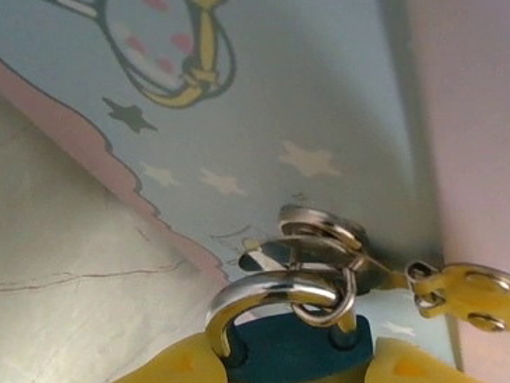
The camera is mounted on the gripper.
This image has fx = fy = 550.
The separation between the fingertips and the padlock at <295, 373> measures 1.2 cm.
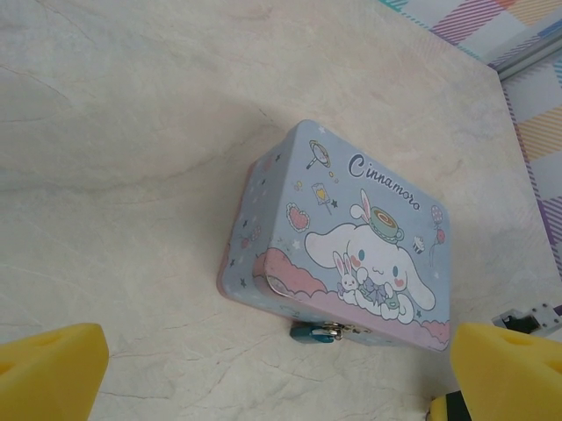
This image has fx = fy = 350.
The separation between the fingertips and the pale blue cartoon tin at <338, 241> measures 14.5 cm.
